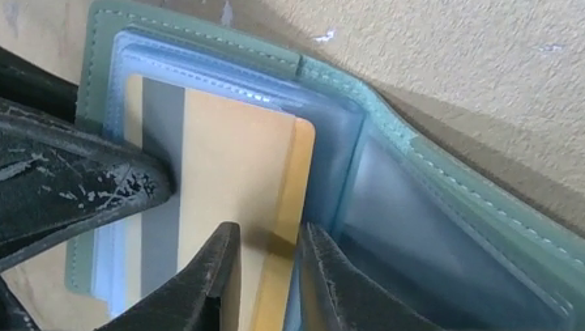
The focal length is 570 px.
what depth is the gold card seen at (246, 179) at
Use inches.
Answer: Somewhere near 5.8 in.
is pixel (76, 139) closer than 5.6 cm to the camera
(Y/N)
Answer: N
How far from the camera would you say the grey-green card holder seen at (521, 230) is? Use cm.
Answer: Depth: 11.6 cm.
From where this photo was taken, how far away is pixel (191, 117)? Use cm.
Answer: Looks like 14.7 cm.
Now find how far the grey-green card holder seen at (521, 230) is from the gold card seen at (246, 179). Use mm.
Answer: Roughly 68 mm in a straight line.
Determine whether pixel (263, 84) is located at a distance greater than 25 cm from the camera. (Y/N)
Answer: N
